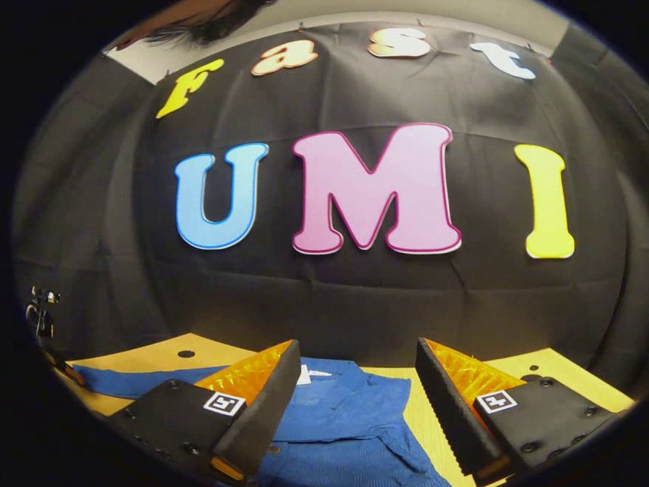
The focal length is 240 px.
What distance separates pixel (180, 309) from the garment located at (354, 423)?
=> about 61.6cm
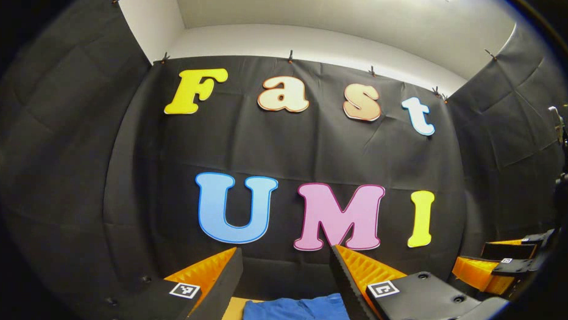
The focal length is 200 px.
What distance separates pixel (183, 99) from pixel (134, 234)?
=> about 74.8cm
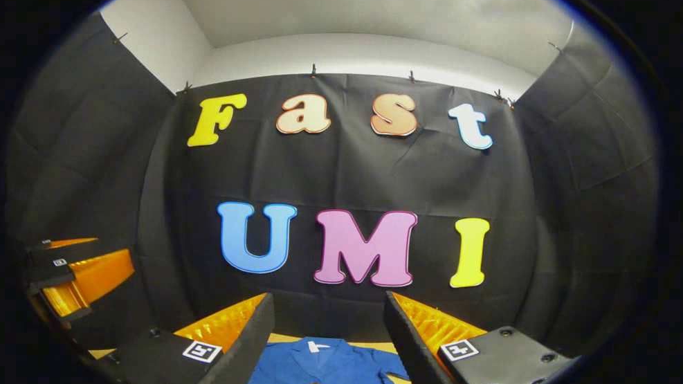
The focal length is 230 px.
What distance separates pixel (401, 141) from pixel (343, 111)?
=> about 27.3cm
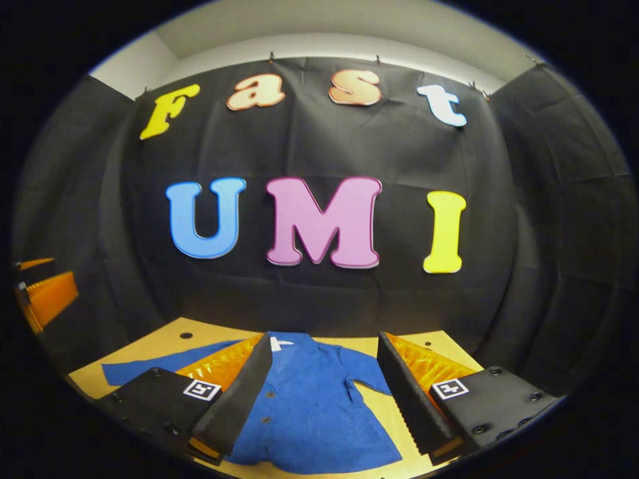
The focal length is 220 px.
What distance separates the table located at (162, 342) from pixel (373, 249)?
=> about 78.2cm
